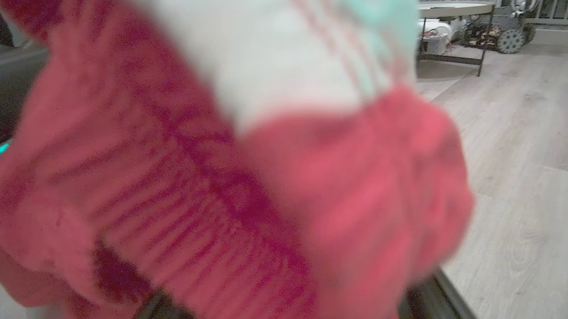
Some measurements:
How far away does the spot at x=515, y=311 sit from the point where this was shot? No need to be exact. Write numbers in words.
fifty-eight centimetres
From where the camera is, is the spot at x=521, y=163 the more distant one compared to the spot at x=540, y=89?
no
What distance separates the spot at x=551, y=93 from the camera? No need to be exact. Write numbers in words.
one hundred fifty-six centimetres
Depth of the spot at x=496, y=74 from the viewer? No need to be exact. Write numbers in words.
one hundred ninety-five centimetres
Report the depth value at the spot at x=512, y=139. No need to be exact. Write numbers in words.
one hundred seventeen centimetres
